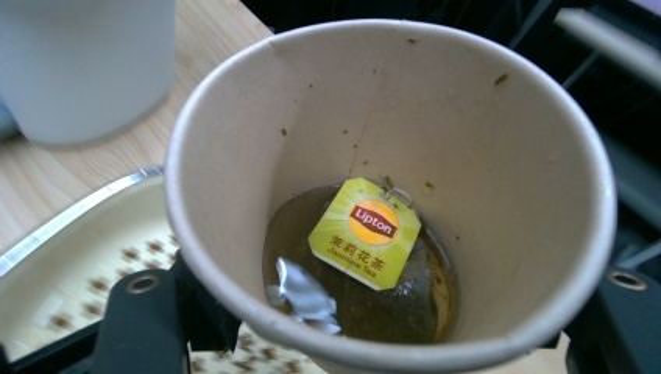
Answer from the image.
The distance between the lens and the point at column 151, row 39 is 12 in.
From where the picture was taken, the point at column 36, row 36 is about 9 in away.
The segment joining the point at column 125, row 19 and the point at column 86, row 192 has a length of 6 in.
The z-distance from the camera to the point at column 30, row 24 is 9 in.
